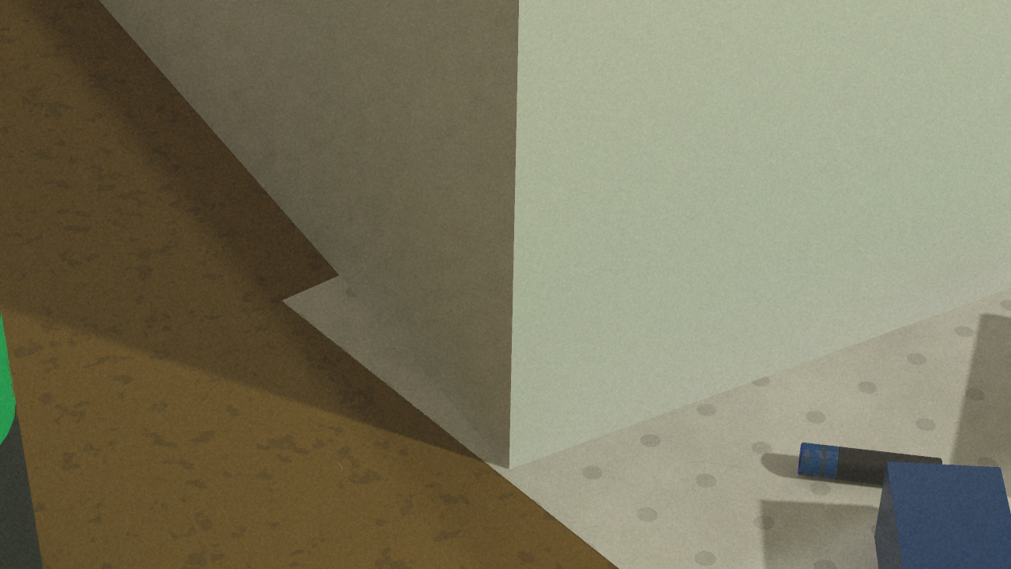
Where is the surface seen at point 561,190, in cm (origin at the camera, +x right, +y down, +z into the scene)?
(1.6, -2.8, 56.7)

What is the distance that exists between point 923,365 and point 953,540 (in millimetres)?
126

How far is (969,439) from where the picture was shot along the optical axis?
24.94 inches

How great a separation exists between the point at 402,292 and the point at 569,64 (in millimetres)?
140

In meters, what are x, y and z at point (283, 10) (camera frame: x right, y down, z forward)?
(-0.078, -0.096, 0.681)

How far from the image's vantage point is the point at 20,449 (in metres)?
0.526

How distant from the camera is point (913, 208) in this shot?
0.653 meters

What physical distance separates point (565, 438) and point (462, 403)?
0.037m

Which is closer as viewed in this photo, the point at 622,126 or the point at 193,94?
the point at 622,126

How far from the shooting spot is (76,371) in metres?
0.657

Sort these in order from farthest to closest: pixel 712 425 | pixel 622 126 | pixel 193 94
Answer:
1. pixel 193 94
2. pixel 712 425
3. pixel 622 126

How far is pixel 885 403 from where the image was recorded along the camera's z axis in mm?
648

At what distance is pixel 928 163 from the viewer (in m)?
0.645

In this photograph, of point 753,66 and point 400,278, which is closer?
point 753,66

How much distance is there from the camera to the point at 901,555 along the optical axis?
543 mm

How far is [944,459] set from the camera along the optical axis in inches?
24.61

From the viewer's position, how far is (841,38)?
0.594 meters

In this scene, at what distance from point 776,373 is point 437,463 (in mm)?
124

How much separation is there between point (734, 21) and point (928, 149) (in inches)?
4.29

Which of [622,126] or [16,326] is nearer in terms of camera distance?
[622,126]

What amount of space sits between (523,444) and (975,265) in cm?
18.5

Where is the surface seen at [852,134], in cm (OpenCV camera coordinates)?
(11.1, -4.8, 61.9)

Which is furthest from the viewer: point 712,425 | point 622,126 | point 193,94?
point 193,94
